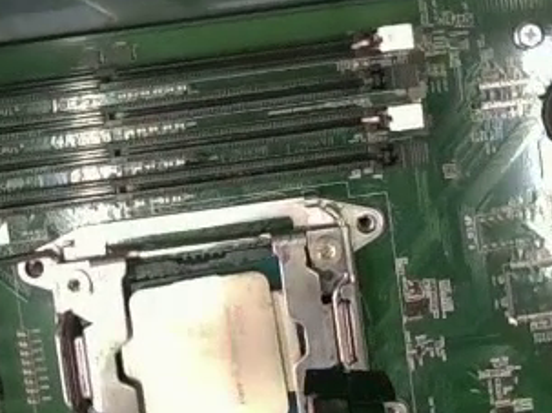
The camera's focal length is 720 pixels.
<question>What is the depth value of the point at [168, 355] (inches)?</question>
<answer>8.1 in</answer>
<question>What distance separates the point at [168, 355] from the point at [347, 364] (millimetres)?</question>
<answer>49 mm</answer>
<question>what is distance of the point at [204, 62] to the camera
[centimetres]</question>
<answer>19.9 cm</answer>
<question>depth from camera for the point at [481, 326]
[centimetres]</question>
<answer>21.1 cm</answer>
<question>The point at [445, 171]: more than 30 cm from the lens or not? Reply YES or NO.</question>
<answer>NO</answer>
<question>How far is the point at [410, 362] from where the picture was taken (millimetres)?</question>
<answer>213 mm</answer>
